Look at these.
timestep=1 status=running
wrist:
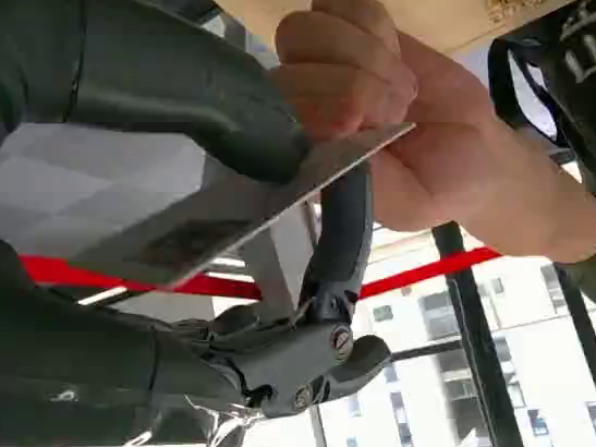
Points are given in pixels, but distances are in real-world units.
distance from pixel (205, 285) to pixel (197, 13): 81 centimeters
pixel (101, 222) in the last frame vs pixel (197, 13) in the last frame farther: pixel (101, 222) in the last frame
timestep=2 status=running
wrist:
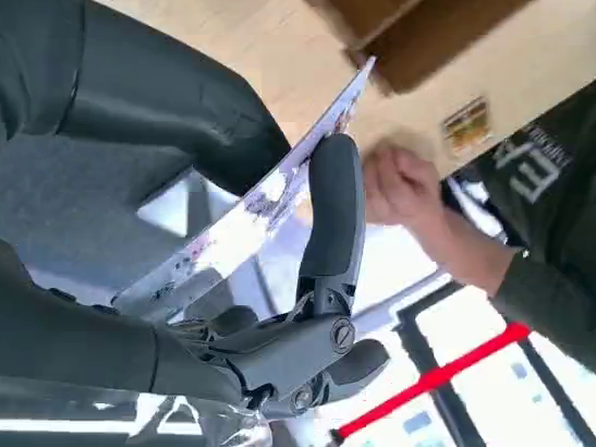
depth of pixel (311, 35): 36 centimeters
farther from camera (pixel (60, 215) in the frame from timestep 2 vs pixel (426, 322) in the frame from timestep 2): pixel (426, 322) in the frame from timestep 2
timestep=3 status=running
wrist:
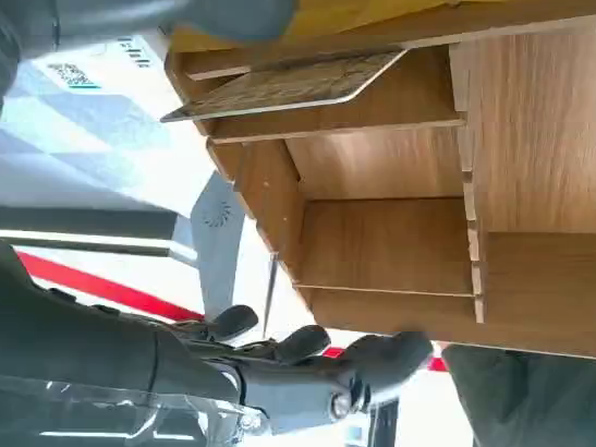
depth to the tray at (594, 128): 19 centimeters
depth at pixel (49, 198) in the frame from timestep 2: 140 centimeters
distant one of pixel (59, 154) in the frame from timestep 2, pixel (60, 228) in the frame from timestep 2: pixel (60, 228) in the frame from timestep 2
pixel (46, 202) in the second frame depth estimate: 140 centimeters
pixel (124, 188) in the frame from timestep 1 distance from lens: 241 centimeters
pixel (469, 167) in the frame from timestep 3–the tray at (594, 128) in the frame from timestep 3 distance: 7 centimeters
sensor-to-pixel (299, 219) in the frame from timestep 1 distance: 142 centimeters
